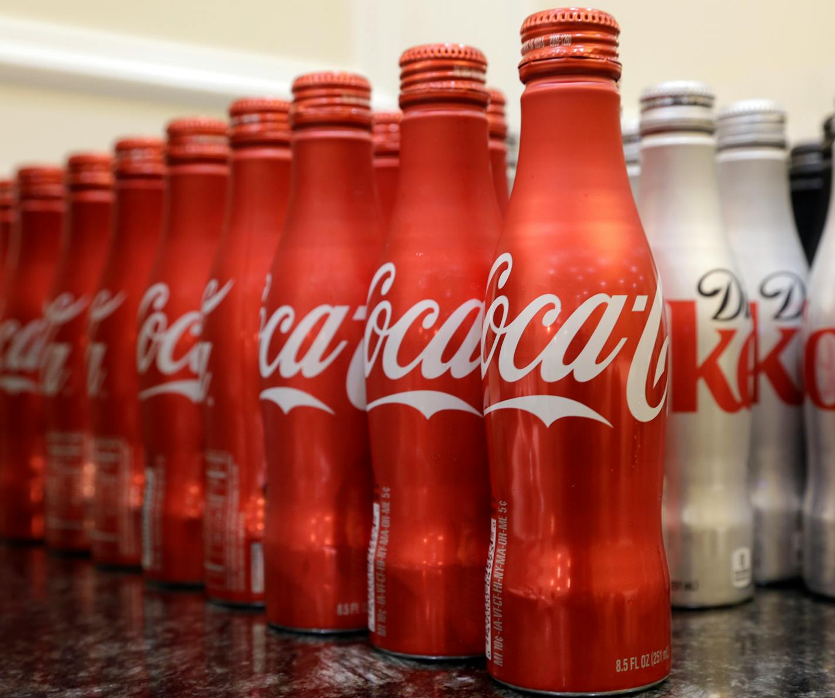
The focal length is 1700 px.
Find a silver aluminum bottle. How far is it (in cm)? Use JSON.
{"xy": [697, 352], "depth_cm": 59.3}
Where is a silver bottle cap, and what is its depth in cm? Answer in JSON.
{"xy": [676, 108], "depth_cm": 59.8}
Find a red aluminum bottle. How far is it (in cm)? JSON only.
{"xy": [577, 389], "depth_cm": 48.0}
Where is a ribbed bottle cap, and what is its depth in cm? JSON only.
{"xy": [569, 43], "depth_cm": 49.2}
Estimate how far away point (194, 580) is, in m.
0.647
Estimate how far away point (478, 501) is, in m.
0.526
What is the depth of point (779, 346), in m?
0.637
